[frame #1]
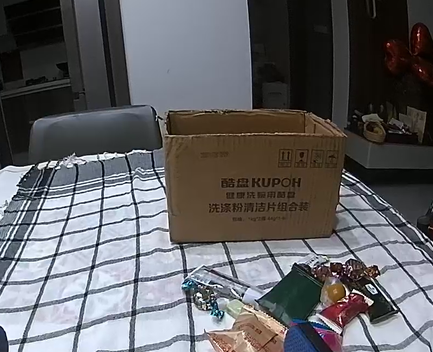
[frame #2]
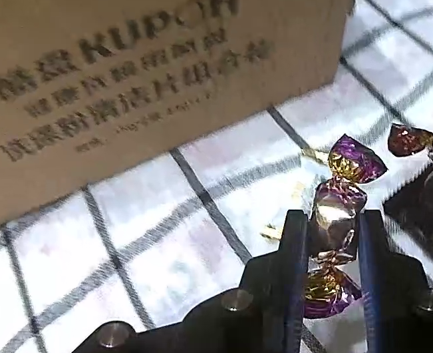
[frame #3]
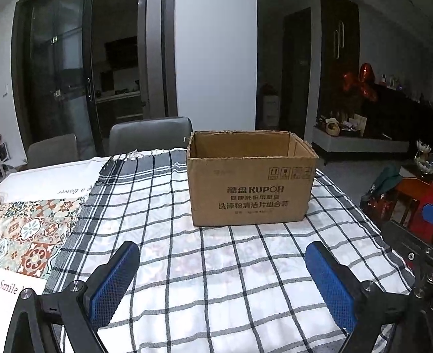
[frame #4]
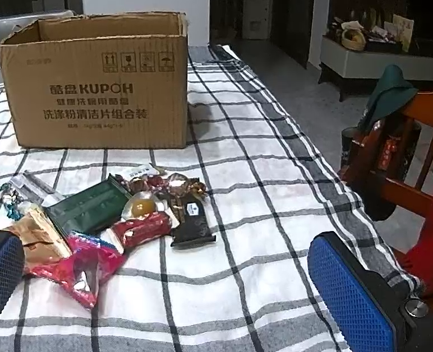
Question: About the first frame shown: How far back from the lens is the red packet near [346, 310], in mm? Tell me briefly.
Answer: Around 302mm.

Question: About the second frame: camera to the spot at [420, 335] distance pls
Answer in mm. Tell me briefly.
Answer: About 68mm.

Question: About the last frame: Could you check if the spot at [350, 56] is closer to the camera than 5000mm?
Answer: Yes.

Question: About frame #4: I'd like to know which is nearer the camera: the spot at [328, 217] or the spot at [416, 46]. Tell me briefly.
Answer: It looks like the spot at [328, 217] is nearer.

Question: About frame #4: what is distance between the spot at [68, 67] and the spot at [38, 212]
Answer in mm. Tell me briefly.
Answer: Close to 169mm.

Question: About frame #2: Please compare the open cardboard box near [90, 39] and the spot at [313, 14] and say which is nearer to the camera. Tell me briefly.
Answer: Looks like the open cardboard box near [90, 39].

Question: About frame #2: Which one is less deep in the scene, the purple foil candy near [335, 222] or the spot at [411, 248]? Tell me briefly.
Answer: It's the purple foil candy near [335, 222].

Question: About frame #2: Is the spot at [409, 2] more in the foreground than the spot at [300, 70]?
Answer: No.

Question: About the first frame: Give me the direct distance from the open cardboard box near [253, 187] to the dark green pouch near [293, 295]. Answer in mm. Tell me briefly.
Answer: Straight line: 144mm.

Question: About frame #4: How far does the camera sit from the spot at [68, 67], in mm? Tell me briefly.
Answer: The spot at [68, 67] sits about 355mm away.

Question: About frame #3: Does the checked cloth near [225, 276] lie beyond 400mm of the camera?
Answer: No.

